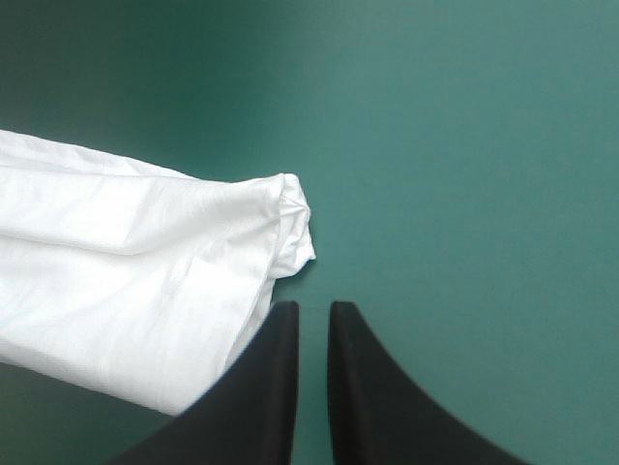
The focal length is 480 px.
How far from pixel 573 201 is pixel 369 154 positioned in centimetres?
15.0

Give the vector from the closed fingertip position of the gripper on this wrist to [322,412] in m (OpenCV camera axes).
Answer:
(0.008, 0.100, 0.192)

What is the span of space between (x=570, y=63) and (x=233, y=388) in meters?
0.403

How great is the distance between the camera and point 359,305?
33.4 centimetres

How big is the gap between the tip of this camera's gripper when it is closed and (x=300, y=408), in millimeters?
217

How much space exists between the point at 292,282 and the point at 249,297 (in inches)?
1.28

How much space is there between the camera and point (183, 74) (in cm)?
40.5

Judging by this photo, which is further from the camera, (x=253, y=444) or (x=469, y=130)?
(x=469, y=130)

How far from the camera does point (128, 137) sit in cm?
38.8

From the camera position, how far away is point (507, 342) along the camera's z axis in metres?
0.322

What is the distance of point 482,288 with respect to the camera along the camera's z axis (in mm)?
334

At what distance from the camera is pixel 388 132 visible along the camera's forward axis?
0.375m

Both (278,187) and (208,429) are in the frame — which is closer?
(208,429)

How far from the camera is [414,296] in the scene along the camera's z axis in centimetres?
33.4

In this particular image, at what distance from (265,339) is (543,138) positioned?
0.337 metres

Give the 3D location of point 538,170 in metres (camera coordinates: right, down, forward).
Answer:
(0.171, -0.029, 0.358)

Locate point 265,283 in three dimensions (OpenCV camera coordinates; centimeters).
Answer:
(-3.1, 5.2, 34.1)

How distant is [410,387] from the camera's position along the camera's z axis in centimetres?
8.1

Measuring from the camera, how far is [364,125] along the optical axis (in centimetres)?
37.8

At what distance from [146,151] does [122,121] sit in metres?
0.036

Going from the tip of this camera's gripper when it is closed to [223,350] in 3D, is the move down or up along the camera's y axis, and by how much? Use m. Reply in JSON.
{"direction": "down", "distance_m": 0.064}

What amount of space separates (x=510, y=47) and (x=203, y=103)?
0.254 meters

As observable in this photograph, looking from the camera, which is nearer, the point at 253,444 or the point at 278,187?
the point at 253,444

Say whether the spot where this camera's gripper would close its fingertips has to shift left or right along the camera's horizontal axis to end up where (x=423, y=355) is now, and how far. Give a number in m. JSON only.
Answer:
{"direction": "right", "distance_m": 0.076}

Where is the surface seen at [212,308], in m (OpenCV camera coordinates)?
(-0.067, 0.069, 0.336)
